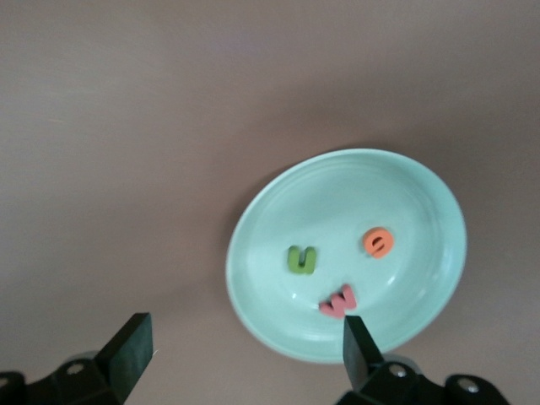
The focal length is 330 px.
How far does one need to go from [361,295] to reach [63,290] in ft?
0.875

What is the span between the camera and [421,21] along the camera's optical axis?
0.759 feet

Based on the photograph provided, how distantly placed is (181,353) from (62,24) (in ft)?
0.947

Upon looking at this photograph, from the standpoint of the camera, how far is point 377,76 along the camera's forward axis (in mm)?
242

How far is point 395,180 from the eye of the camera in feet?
0.856

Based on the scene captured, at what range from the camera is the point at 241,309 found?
27.7cm

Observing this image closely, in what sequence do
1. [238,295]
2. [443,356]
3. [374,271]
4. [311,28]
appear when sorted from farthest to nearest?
[443,356] > [374,271] > [238,295] > [311,28]

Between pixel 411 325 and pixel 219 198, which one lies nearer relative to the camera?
pixel 219 198

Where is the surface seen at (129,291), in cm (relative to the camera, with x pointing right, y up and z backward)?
(-12.7, -7.8, -28.8)

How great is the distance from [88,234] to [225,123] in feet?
0.481

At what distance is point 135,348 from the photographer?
5.18 inches

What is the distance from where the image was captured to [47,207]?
257 mm

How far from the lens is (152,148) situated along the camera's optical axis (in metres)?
0.247

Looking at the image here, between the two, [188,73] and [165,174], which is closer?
[188,73]

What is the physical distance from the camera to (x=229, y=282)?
0.266m

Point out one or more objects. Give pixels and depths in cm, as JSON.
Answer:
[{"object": "round mint-green plate", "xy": [421, 194], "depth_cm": 26.4}]

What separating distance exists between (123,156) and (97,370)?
176 mm

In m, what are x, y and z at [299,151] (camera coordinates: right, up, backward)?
(0.021, 0.041, -0.257)
